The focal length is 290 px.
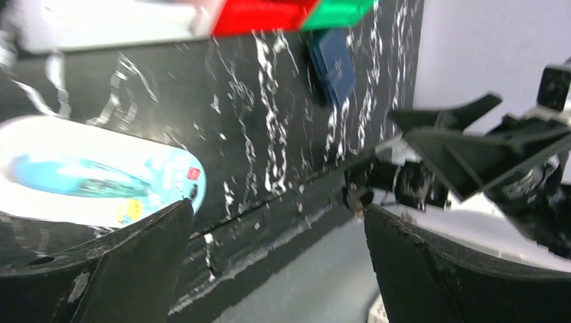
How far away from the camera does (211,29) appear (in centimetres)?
23.3

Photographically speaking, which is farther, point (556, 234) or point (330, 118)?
point (330, 118)

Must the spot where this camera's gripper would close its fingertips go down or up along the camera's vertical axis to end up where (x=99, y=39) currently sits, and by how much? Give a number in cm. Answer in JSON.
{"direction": "up", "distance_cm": 9.6}

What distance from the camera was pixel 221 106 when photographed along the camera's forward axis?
300 mm

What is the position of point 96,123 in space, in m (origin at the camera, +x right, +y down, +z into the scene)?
(-0.139, -0.031, 0.218)

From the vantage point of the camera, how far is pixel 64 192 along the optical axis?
0.212 m

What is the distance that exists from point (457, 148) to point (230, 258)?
0.276 metres

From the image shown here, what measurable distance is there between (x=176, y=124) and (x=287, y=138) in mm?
163

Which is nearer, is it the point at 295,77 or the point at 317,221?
the point at 295,77

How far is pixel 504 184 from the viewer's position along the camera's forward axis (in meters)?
0.275

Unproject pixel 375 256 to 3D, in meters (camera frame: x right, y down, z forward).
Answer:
(0.042, 0.041, 0.129)

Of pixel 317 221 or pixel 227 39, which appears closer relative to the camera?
pixel 227 39

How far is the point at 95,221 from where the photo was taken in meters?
0.233

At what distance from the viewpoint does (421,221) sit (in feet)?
2.597

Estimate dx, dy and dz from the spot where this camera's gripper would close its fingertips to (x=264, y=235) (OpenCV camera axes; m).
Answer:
(-0.020, 0.081, 0.252)

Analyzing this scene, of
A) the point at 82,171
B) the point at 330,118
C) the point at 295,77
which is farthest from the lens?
the point at 330,118

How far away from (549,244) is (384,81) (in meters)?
0.379

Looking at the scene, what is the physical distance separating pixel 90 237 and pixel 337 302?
1.829 ft

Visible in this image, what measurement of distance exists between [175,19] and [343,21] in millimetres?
233

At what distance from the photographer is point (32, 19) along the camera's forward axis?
14.9cm

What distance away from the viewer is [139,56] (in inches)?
9.10

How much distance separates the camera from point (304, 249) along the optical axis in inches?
19.17

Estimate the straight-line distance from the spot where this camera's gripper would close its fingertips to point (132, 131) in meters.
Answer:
0.157

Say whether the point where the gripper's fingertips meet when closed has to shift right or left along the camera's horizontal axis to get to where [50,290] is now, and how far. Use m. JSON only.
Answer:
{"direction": "left", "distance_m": 0.044}

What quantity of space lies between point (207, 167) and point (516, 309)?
27.9 centimetres

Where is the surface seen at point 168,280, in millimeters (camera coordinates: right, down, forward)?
(-46, 48, 119)

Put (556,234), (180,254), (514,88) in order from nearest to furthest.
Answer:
1. (180,254)
2. (556,234)
3. (514,88)
